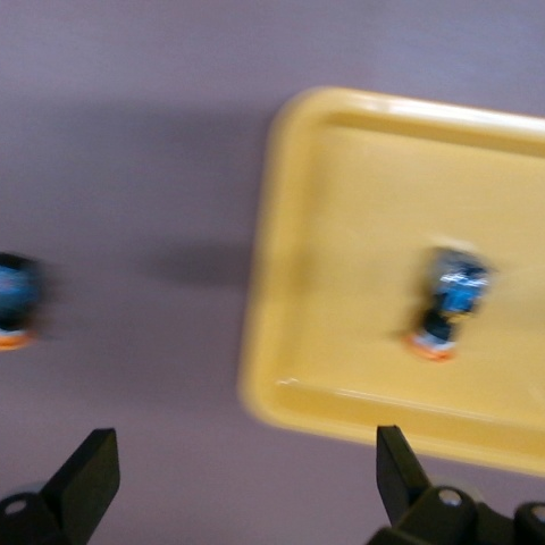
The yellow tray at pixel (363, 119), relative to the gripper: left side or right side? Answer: right
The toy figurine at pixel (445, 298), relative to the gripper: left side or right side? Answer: right
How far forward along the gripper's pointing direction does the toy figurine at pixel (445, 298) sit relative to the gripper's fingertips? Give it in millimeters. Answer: 155 millimeters
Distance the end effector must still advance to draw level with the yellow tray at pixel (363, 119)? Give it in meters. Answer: 0.143 meters
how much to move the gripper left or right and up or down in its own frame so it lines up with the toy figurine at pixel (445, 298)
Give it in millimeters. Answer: 134 millimeters right / 25 millimeters up
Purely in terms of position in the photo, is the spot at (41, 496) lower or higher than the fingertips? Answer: lower
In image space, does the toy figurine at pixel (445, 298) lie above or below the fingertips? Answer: above
